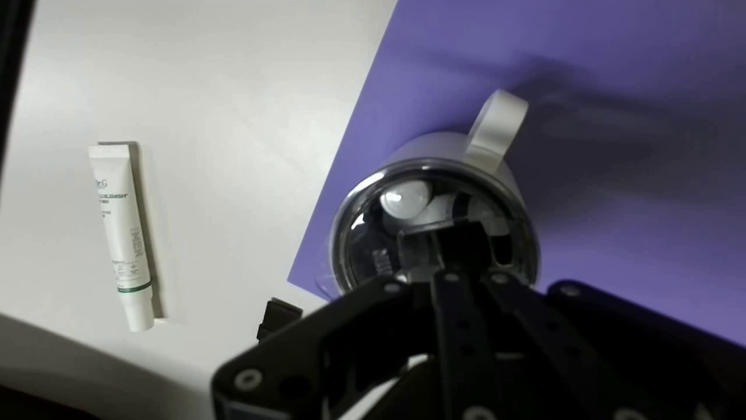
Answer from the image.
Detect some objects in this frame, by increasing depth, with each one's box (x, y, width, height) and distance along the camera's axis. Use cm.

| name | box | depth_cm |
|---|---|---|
| white mug | [329, 90, 210, 203] | 16.7 |
| clear plastic lid | [329, 171, 209, 120] | 18.4 |
| purple paper sheet | [289, 0, 457, 343] | 23.8 |
| white cream tube | [89, 145, 65, 187] | 30.4 |

